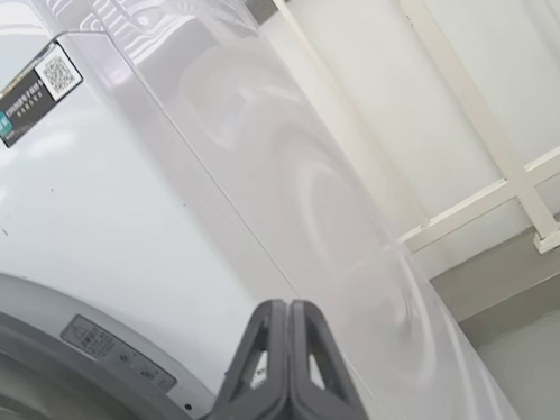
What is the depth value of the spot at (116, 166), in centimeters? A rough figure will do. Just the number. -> 30
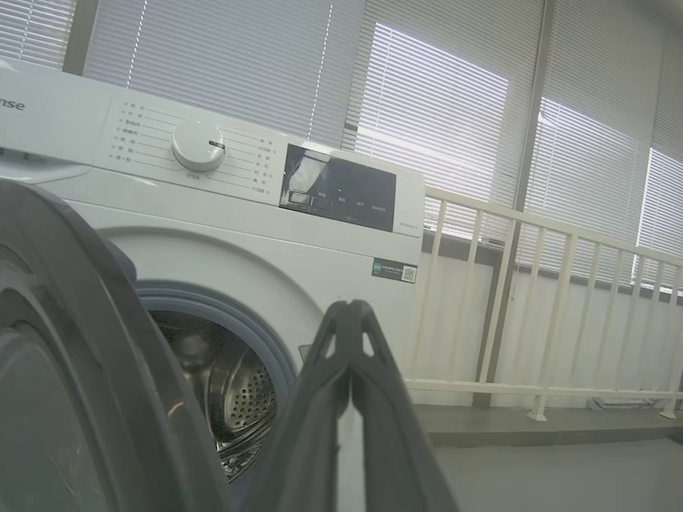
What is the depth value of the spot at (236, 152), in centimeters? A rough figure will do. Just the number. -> 41
